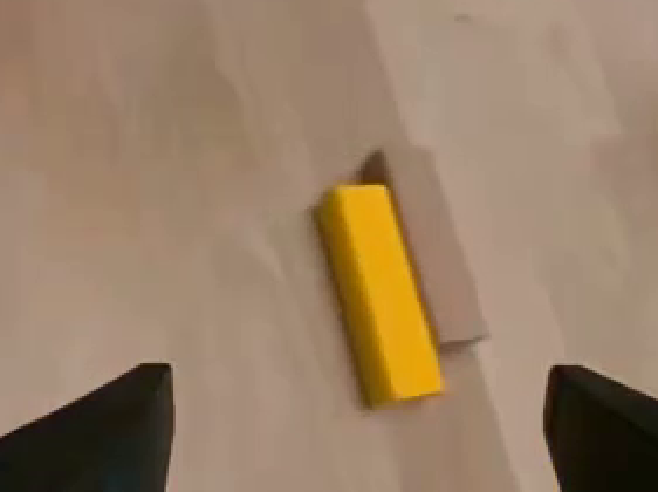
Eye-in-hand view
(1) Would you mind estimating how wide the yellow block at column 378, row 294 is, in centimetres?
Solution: 2.8 cm.
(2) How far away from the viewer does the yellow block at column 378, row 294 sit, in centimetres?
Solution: 25.2 cm.
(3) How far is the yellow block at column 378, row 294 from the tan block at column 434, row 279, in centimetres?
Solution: 2.6 cm.
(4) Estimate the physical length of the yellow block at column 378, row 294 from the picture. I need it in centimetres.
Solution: 7.5 cm.
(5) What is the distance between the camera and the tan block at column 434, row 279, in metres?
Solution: 0.266 m.
